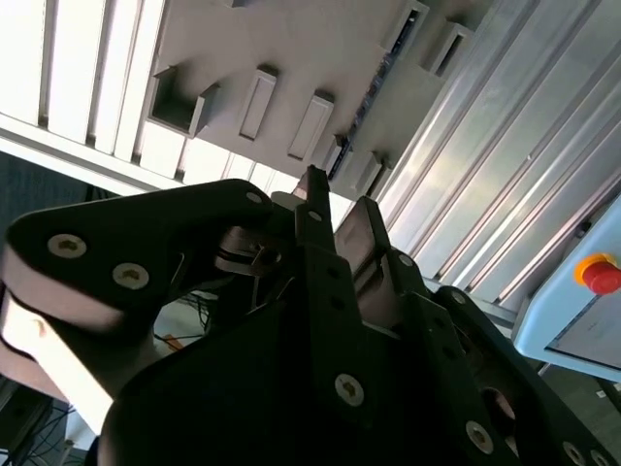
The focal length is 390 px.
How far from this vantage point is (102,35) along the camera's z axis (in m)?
0.288

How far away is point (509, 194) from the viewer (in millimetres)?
350

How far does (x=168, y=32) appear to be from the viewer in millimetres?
280

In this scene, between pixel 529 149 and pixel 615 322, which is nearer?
pixel 529 149

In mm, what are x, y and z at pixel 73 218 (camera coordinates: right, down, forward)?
(-49, -2, 79)

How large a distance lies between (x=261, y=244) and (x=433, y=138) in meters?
0.258

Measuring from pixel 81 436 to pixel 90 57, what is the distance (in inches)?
82.57

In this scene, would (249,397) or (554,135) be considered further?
(554,135)

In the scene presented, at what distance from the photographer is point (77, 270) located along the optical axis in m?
0.069

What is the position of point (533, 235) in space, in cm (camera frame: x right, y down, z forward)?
(21.8, 0.5, 37.2)

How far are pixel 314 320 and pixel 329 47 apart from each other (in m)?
0.256

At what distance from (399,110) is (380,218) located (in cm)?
18.5

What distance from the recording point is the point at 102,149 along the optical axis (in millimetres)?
337

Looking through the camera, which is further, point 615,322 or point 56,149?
point 615,322

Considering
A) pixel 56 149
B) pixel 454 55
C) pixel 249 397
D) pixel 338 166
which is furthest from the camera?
pixel 56 149

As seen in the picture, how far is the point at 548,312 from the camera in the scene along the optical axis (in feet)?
1.235

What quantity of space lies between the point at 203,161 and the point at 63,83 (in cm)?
12.4

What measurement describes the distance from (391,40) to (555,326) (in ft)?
1.059

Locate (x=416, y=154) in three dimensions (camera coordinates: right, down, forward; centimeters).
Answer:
(9.3, -6.5, 33.3)

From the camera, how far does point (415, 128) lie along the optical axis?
0.314m

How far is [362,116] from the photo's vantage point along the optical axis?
0.299 metres

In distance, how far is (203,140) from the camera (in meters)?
0.325

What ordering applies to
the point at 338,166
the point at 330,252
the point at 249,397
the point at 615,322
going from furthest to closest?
1. the point at 615,322
2. the point at 338,166
3. the point at 330,252
4. the point at 249,397
